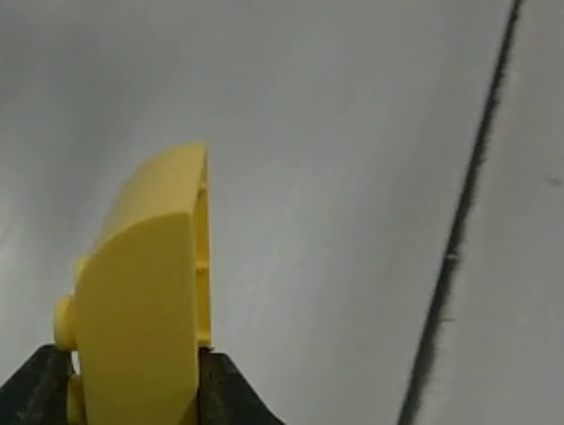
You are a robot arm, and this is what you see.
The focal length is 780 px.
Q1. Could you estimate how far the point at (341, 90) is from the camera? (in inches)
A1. Roughly 15.7 in.

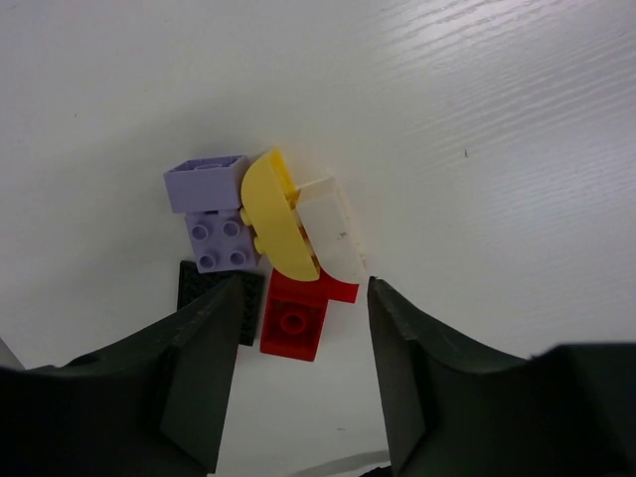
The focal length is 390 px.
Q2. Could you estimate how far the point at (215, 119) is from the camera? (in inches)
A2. Roughly 7.6 in.

